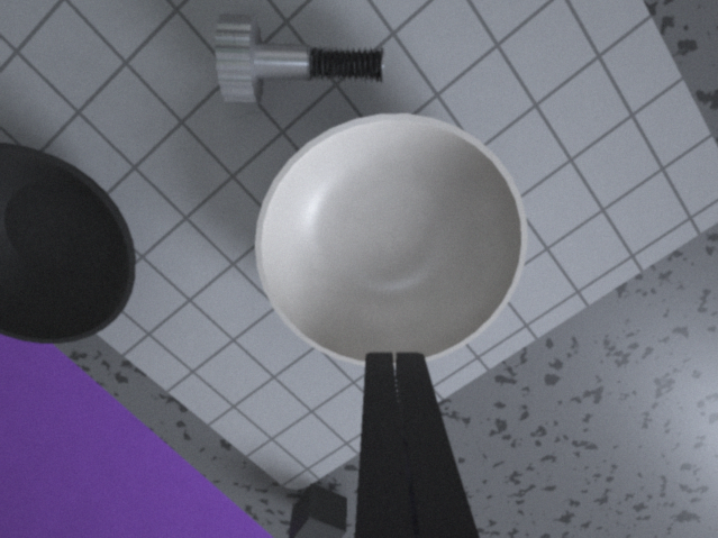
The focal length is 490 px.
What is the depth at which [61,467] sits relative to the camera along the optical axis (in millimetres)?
1230

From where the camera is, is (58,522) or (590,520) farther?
(58,522)

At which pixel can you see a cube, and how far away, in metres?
(319, 514), 0.339 metres

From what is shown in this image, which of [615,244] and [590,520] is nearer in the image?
[615,244]

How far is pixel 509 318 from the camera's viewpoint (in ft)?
1.01

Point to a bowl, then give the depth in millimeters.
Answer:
(391, 238), 281 millimeters

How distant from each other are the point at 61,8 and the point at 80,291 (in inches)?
5.78

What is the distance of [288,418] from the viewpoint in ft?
1.10

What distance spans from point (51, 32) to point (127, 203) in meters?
0.09

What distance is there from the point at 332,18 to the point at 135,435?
3.975 feet

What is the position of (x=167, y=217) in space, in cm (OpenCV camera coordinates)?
(-10.7, -2.9, 27.7)

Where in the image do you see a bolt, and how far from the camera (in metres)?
[280, 61], 0.221 metres

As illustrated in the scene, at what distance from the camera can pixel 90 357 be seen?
31.6cm

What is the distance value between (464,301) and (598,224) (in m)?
0.09

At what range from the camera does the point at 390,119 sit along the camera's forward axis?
0.22m

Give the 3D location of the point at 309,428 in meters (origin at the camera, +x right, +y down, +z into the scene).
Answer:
(-0.034, 0.110, 0.340)

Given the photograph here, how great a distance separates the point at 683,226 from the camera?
0.29 meters

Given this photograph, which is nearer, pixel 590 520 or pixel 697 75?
pixel 697 75

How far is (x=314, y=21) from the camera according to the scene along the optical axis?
0.784 ft

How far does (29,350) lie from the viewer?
3.583 ft
